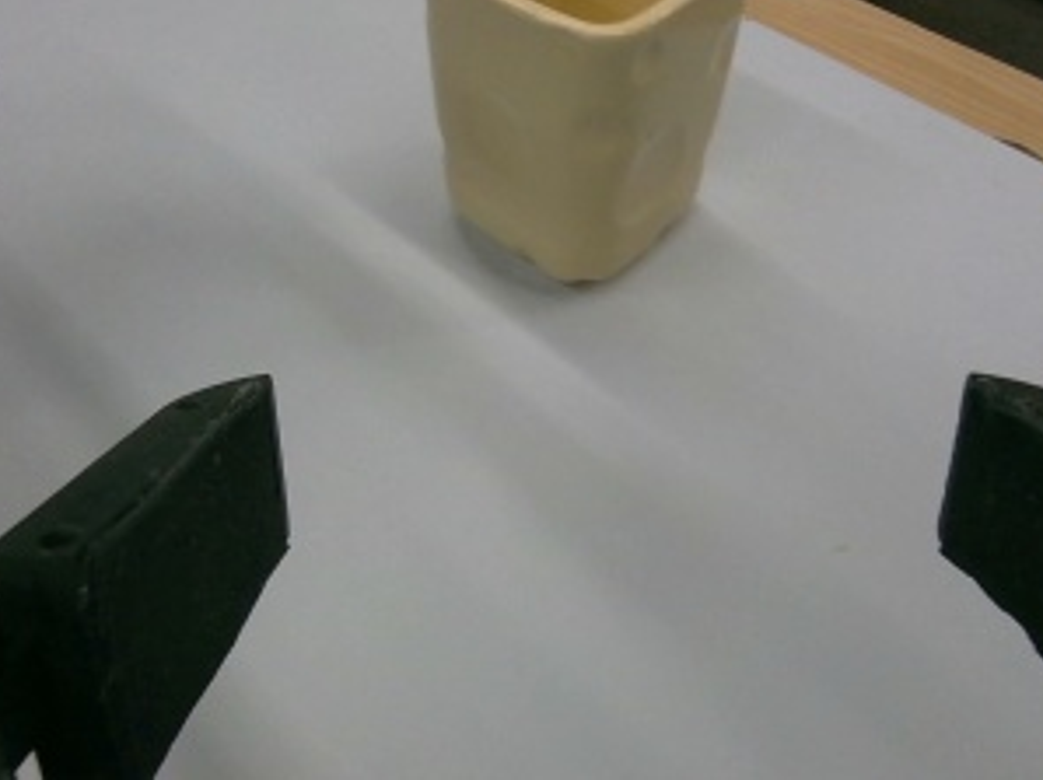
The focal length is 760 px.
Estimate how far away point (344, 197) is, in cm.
32.1
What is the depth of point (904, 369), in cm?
27.7
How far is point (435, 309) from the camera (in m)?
0.29
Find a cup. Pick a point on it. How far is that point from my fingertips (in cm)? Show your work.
Where the fingertips would meet: at (608, 403), depth ≈ 11.2 cm
Cup: at (586, 99), depth ≈ 21.7 cm
Ahead = object depth − fingertip depth = 21.7 − 11.2 = 10.5 cm
Right of the fingertips ≈ 0.2 cm
Down from the fingertips ≈ -8.1 cm
Total distance = √(ahead² + right² + down²) = √(10.5² + 0.2² + (-8.1)²) = 13.3 cm
